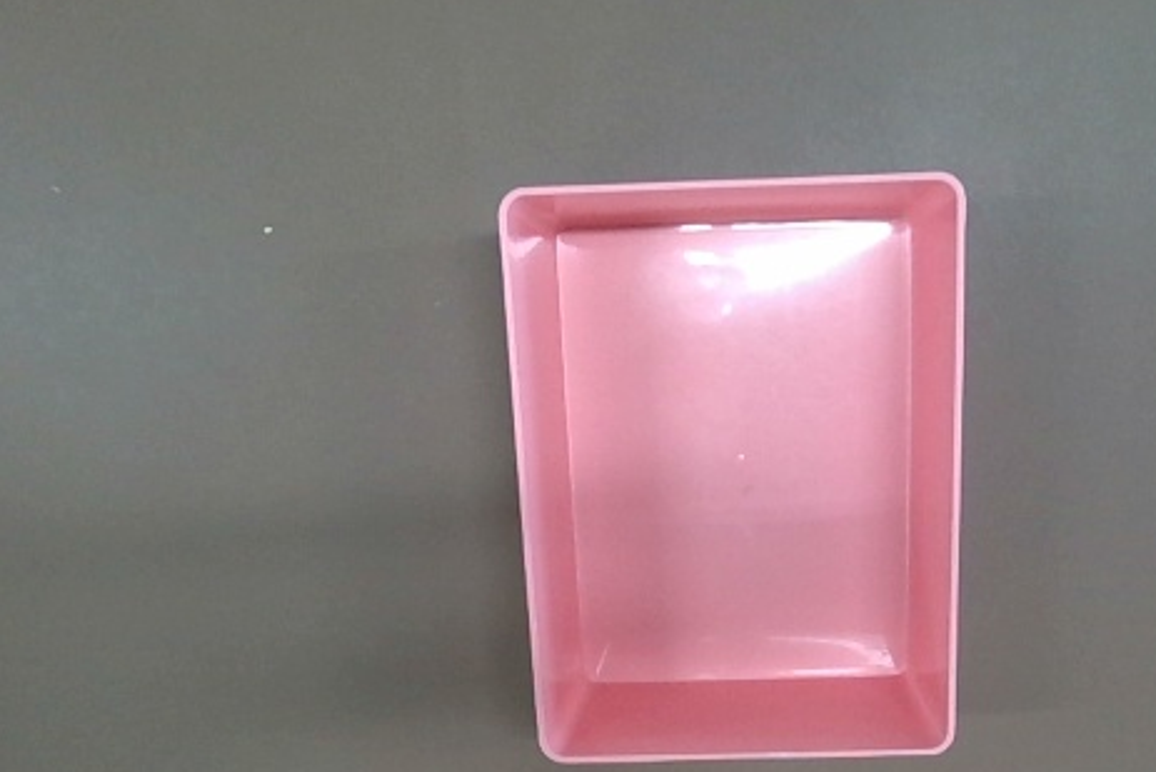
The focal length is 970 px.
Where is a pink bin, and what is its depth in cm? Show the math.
Pixel: (740, 351)
Opposite edges: (730, 182), (749, 754)
Size in pixels = sqrt((749 - 730)**2 + (754 - 182)**2) = 572 px
True size ~ 32.3 cm
Distance = focal length * true size / size in pixels = 970 * 32.3 / 572 = 54.8 cm
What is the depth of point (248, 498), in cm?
63.5
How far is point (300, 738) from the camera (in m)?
0.671
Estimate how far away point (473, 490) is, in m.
0.631
